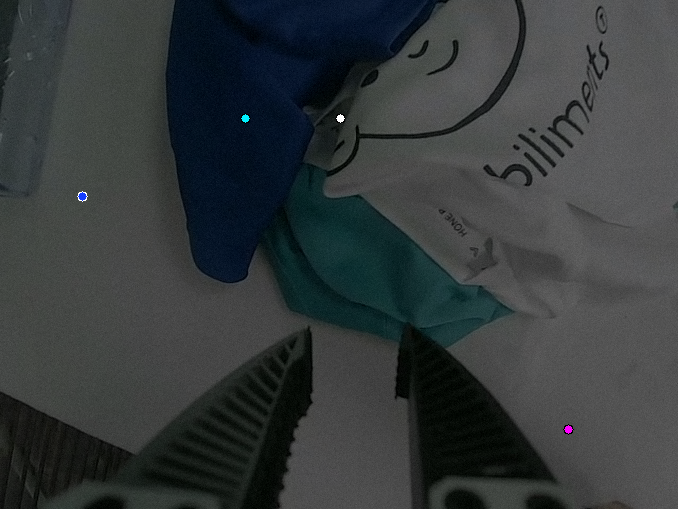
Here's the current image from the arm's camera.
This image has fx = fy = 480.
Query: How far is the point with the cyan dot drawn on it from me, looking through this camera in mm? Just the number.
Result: 242
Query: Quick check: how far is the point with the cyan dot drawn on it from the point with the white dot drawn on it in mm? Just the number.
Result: 48
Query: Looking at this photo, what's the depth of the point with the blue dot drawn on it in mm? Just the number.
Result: 342
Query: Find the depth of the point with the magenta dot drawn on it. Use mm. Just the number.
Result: 262
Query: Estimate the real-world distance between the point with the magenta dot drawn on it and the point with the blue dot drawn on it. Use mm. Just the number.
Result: 346
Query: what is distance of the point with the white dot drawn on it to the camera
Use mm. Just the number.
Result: 242
